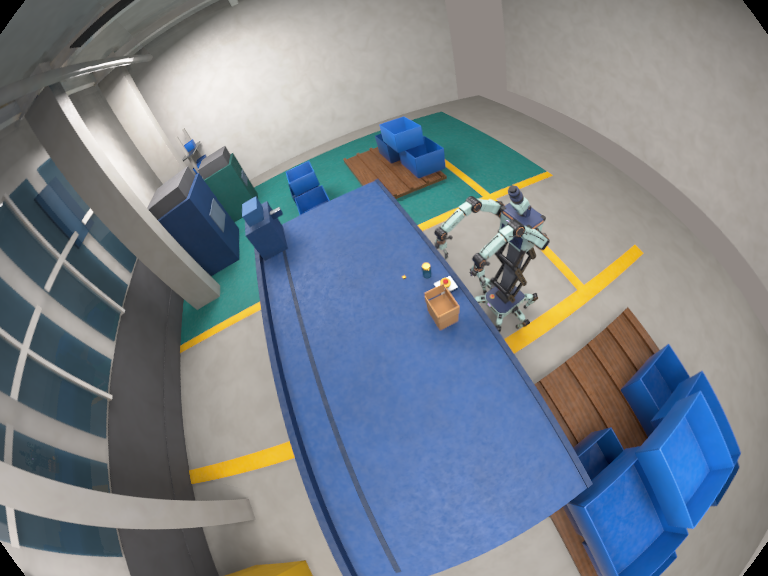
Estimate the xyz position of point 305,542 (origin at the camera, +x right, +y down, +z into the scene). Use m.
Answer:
(-0.798, 2.587, 1.893)

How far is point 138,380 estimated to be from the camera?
96.92 inches

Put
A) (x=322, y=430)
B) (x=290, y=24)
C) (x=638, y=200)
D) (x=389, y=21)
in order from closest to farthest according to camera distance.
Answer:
(x=322, y=430)
(x=638, y=200)
(x=290, y=24)
(x=389, y=21)

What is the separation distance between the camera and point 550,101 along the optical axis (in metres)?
5.578

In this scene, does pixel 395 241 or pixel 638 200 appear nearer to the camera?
pixel 395 241

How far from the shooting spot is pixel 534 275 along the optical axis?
3.077 metres

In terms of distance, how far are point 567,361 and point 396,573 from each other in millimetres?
2359

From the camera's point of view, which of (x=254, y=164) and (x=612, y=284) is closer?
(x=612, y=284)

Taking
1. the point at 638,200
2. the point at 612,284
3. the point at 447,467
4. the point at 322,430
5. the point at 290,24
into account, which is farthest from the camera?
the point at 290,24

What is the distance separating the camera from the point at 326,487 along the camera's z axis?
1.515 meters

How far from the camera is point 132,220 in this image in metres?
2.481

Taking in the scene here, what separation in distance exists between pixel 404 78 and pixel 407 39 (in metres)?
1.122

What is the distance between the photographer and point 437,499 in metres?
1.353

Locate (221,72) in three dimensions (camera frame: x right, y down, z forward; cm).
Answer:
(-355.1, -470.9, 401.2)

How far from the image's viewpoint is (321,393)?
1.920 metres

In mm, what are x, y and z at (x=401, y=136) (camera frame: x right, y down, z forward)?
(280, -2422, 3977)

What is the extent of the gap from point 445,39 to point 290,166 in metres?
5.420

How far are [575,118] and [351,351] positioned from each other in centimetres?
793.4

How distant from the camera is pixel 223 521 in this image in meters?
1.667

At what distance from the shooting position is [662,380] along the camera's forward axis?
1765 mm

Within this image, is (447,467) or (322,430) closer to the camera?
(447,467)

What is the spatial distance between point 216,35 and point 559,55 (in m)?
8.074

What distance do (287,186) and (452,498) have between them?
6.013 meters
